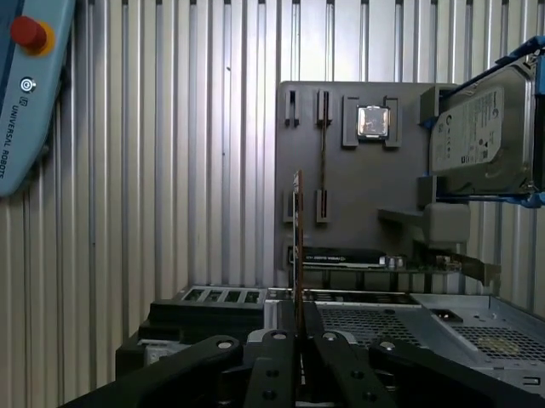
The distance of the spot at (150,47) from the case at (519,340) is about 0.481 metres.
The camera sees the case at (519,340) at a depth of 0.294 metres.
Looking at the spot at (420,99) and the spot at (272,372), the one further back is the spot at (420,99).
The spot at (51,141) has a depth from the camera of 0.392 metres.
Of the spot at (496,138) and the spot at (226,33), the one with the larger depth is the spot at (226,33).
